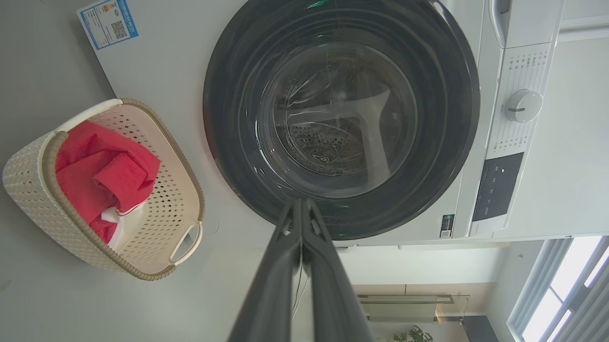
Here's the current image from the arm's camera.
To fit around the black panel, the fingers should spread 6.4 cm.
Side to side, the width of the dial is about 4.9 cm.
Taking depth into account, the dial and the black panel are 15.0 cm apart.
